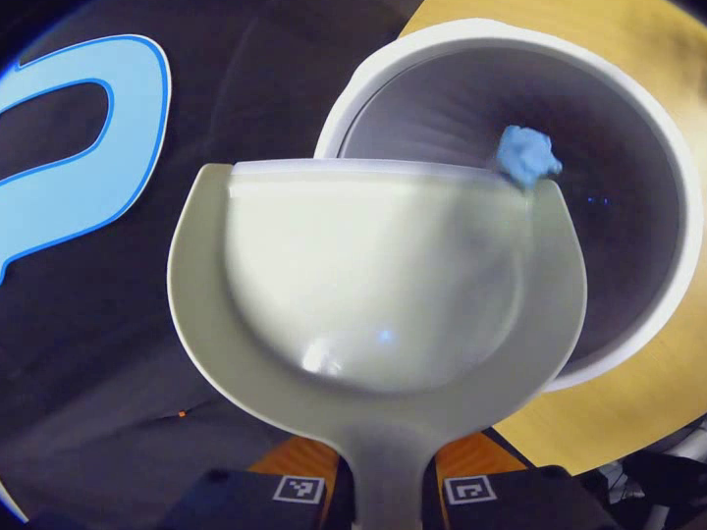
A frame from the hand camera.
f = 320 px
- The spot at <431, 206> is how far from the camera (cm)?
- 15.1 cm.
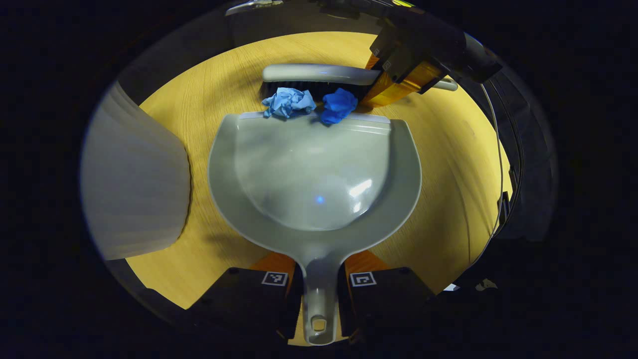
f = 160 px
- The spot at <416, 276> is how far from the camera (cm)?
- 6.2 cm.
